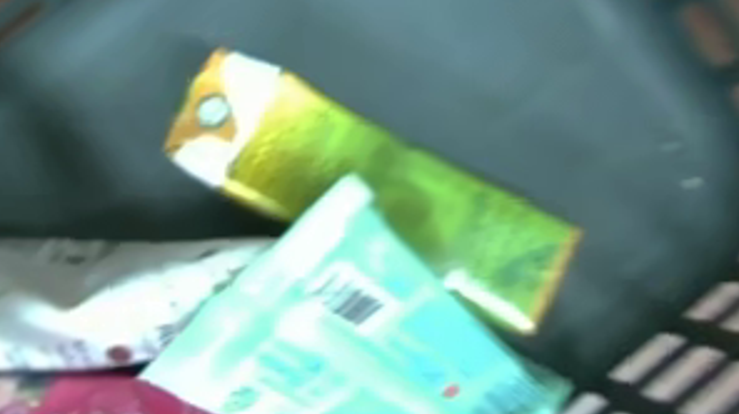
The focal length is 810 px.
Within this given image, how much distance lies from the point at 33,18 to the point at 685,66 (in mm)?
250

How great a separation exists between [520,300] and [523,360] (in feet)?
0.116

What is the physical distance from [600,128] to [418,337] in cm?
12.2

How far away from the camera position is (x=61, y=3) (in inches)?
11.58

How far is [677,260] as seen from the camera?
331 millimetres

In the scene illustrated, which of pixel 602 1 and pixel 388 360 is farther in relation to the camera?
pixel 602 1

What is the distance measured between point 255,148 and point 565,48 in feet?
0.445

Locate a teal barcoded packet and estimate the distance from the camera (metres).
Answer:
(360,365), 0.268 metres

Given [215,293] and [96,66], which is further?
[96,66]

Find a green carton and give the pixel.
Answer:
(473,225)

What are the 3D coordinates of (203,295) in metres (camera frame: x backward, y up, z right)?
(-0.257, -0.029, -0.054)

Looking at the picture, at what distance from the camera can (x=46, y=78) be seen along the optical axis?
0.303 m

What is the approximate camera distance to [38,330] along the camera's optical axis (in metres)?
0.254

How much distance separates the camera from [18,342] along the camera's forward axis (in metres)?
0.254

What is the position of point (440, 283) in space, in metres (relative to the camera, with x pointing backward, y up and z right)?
(-0.271, -0.026, 0.023)

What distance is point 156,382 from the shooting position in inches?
10.03

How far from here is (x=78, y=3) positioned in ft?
0.985

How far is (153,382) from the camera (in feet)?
0.836
